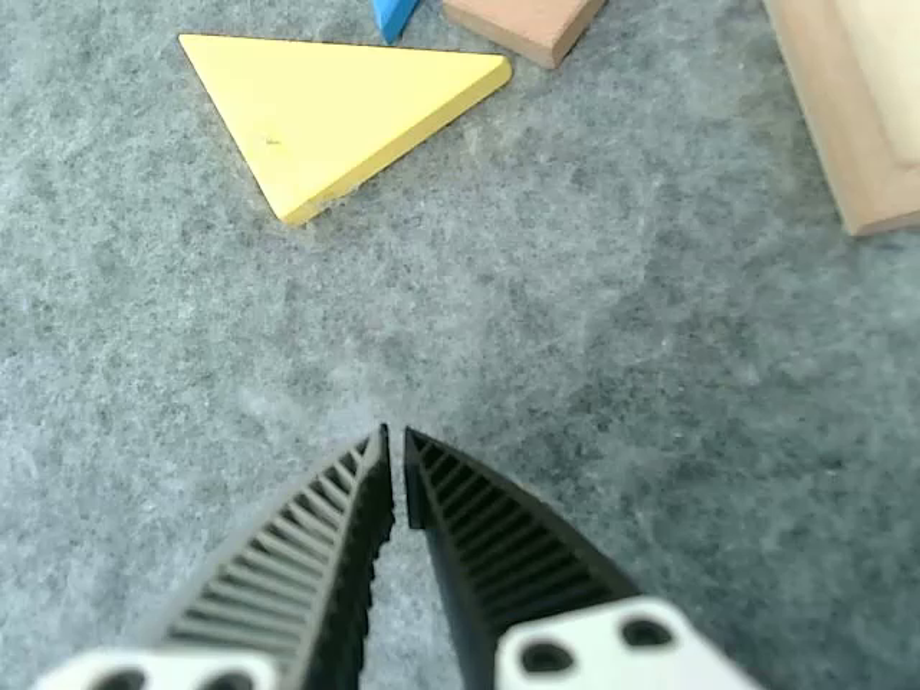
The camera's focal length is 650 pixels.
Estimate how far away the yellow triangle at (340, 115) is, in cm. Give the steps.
Real span ~ 3.8 cm
Edge pixels: (335, 202), (345, 45)
Span in the image = sqrt((345 - 335)**2 + (202 - 45)**2) = 157 px
Depth = focal length * real span / span in the image = 650 * 3.8 / 157 = 15.7 cm
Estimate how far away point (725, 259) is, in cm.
13.4
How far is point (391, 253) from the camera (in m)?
0.153
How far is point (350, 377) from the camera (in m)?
0.151
